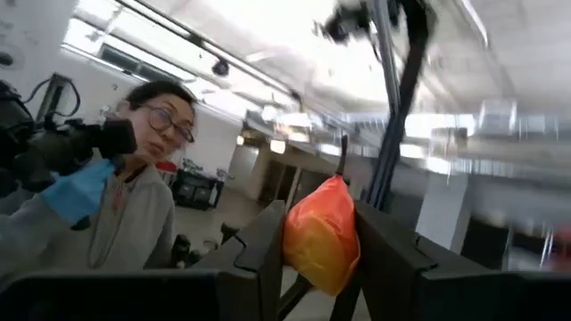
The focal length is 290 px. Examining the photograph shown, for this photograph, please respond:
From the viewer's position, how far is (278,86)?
376.6 cm

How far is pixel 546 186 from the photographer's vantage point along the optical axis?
3.296m

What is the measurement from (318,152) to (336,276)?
4667 mm

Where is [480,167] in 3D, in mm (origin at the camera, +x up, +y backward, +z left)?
(-63, -3451, -2344)

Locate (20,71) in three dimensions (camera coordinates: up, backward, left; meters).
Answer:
(0.822, -2.594, 2.431)

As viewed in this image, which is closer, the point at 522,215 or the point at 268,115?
the point at 522,215

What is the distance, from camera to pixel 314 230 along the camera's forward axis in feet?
0.282

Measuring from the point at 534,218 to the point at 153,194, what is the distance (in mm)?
4189

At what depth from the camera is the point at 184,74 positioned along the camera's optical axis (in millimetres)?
3914

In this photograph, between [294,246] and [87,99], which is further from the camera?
[87,99]

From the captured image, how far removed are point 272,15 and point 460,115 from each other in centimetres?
218.4

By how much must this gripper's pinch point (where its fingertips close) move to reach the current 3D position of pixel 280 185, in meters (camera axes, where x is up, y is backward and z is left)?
(-0.378, -4.663, 0.114)

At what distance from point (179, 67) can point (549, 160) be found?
14.523ft

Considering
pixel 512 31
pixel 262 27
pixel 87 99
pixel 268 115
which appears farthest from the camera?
pixel 268 115

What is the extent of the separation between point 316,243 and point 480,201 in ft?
14.429

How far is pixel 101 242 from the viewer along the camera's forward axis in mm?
523

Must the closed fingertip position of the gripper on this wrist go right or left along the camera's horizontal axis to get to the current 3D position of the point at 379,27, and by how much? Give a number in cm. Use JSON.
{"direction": "right", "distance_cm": 16.1}

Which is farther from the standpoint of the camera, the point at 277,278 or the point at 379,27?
the point at 379,27

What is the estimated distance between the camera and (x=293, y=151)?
479.1cm

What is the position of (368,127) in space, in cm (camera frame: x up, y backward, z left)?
(44.3, -374.3, -106.9)

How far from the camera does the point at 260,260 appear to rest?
61 millimetres

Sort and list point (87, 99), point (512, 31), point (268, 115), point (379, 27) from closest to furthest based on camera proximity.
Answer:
point (379, 27), point (512, 31), point (87, 99), point (268, 115)

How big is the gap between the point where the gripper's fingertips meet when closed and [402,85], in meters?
0.577

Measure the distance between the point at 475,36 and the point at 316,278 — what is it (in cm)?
264.8

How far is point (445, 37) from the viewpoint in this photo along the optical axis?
87.34 inches

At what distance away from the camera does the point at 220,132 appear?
4536 mm

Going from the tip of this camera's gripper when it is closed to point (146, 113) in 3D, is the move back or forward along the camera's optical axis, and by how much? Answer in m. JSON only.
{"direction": "forward", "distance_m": 0.432}
